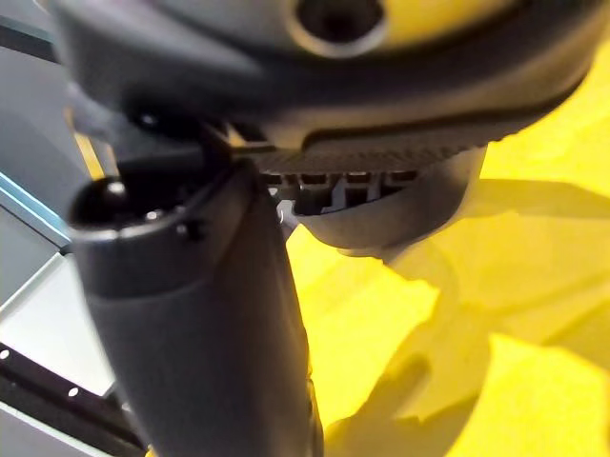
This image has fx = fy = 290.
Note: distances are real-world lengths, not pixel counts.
How far is the spot at pixel (294, 290) from the spot at pixel (282, 367)?

18 millimetres

dist the spot at pixel (464, 113) to the housing @ (400, 215)?

109 millimetres

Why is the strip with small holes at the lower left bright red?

It isn't red; the strip with small holes is black or very dark.

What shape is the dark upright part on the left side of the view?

It is roughly cylindrical, like a thick tube.

Given the housing @ (400, 215) and the spot at pixel (593, 308), return the one farther from the camera.

the housing @ (400, 215)

Which is closer to the camera if you compare the spot at pixel (294, 290) and the spot at pixel (544, 230)?

the spot at pixel (294, 290)

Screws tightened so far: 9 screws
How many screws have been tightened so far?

9 screws

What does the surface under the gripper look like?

A bright yellow surface with shadows

